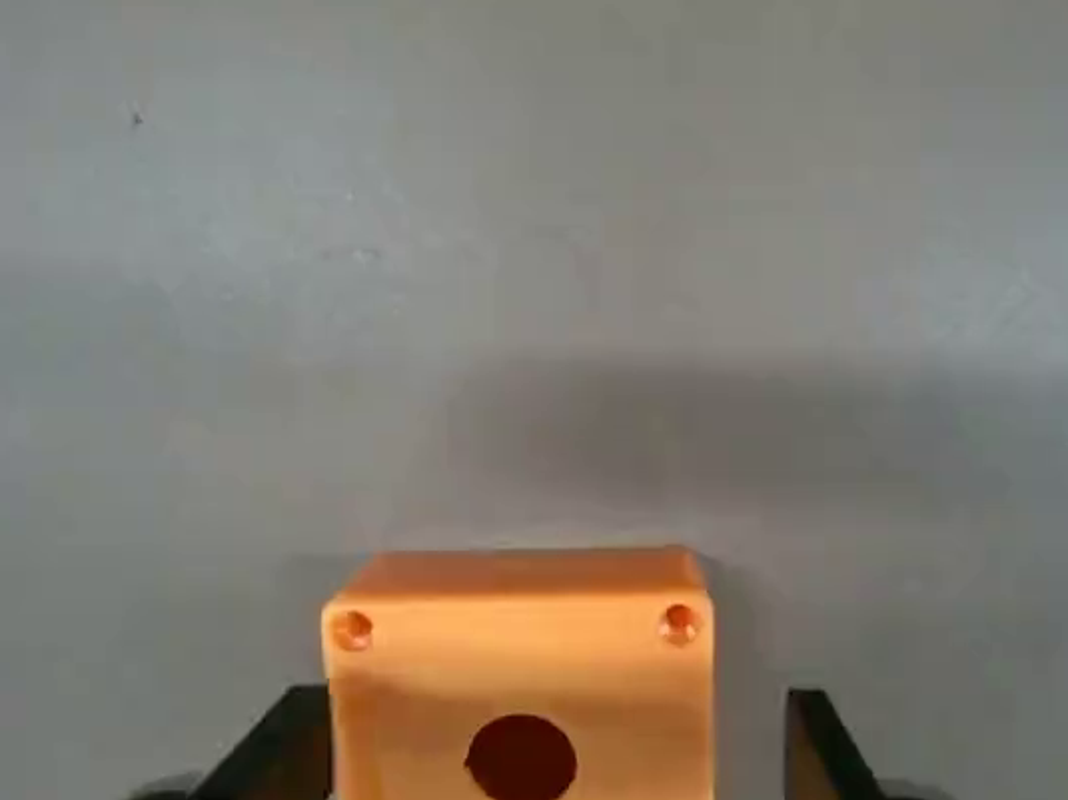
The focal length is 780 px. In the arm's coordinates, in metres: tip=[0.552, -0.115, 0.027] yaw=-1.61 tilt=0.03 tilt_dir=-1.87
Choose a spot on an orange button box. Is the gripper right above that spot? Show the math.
Orange button box: at (522, 729)
Where the gripper would land: (563, 700)
Error right in the picture ~ -0.008 m
Error up in the picture ~ -0.005 m
Picture right, in the arm's axes = (cos(yaw), sin(yaw)) = (cos(-1.61), sin(-1.61)) = (-0.039, -0.999)
Picture up, in the arm's axes = (-sin(yaw), cos(yaw)) = (0.999, -0.039)
Move = error right * picture right + error up * picture up = -0.008 * (-0.039, -0.999) + (-0.005) * (0.999, -0.039) = (-0.005, 0.008) m
Target = tip + move = (0.552, -0.115) + (-0.005, 0.008) = (0.547, -0.107) m
Distance to move = sqrt((-0.005)**2 + 0.008**2) = 0.009 m
Lined up (within 0.02 m)? 0.009 < 0.02, so yes
